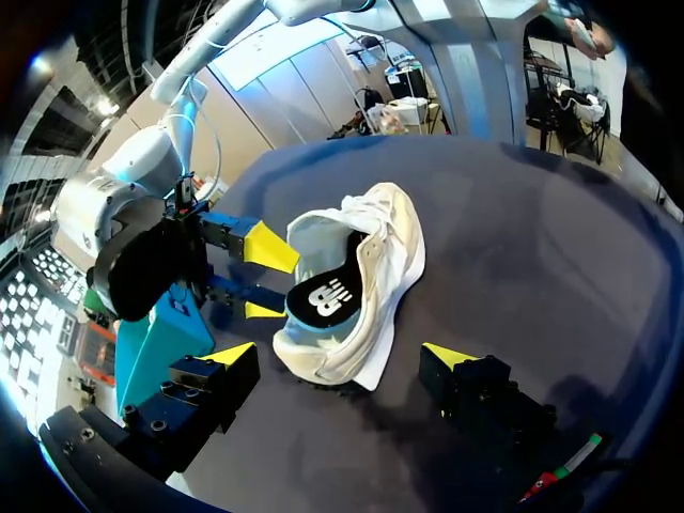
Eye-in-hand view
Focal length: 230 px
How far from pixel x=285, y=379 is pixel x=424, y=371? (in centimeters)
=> 24.6cm.
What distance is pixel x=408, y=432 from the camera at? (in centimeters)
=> 17.8cm.
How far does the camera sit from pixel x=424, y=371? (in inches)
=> 3.7in.
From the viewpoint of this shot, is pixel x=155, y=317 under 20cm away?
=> Nope.
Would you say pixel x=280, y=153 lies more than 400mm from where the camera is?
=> Yep.
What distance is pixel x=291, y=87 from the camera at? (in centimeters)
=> 181.3cm.
